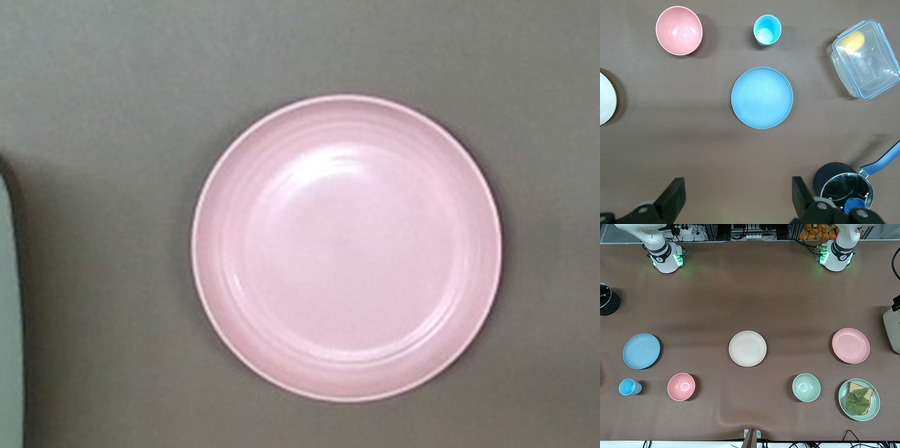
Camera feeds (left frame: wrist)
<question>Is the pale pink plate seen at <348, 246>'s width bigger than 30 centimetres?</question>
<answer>No</answer>
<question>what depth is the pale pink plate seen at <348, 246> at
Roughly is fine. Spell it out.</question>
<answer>Fifty-nine centimetres</answer>
